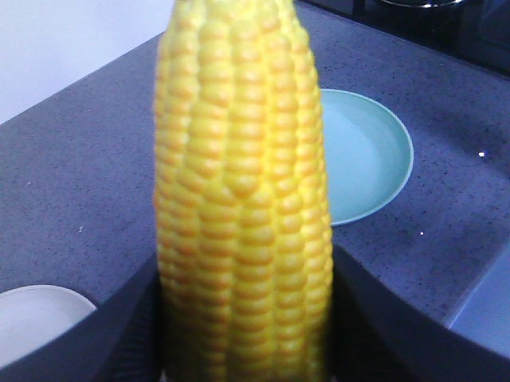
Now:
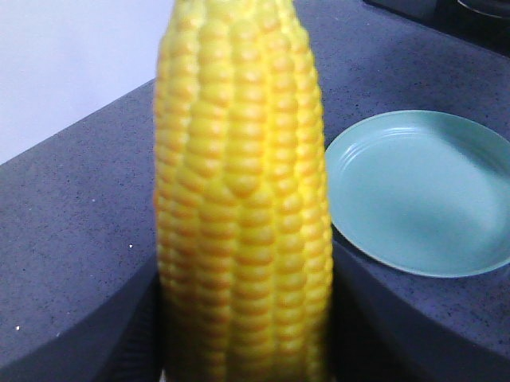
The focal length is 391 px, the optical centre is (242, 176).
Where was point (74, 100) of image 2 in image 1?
[15, 94]
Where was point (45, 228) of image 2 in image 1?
out of view
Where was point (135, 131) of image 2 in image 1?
[73, 120]
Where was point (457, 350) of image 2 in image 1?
on the gripper
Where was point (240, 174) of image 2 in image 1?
moved
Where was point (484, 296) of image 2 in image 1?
[355, 241]
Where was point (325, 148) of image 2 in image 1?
hidden
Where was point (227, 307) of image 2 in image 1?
moved
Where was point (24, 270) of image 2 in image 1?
out of view
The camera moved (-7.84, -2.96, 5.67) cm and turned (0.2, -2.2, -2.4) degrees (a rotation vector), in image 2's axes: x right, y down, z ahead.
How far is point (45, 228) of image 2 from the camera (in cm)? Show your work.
In image 1: out of view, so can't triangulate
Depth by eye ≈ 45.5 cm
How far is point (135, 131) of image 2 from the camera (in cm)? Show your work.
In image 1: (73, 120)
Lens distortion: small
Corrected for the turn = (73, 120) rotated by (-0.2, 2.2, 2.4) degrees = (93, 116)
Disparity in x = 93 − 135 = -42 px
Pixels from centre = 93 − 242 = -149 px
Depth = (focal length × move right − pixels from centre × move ahead) ÷ disparity = (391 × (-7.84) − (-149) × 5.67) ÷ (-42) = (-3065.44 − (-844.83)) ÷ (-42) = -2220.61 ÷ (-42) = 52.9 cm
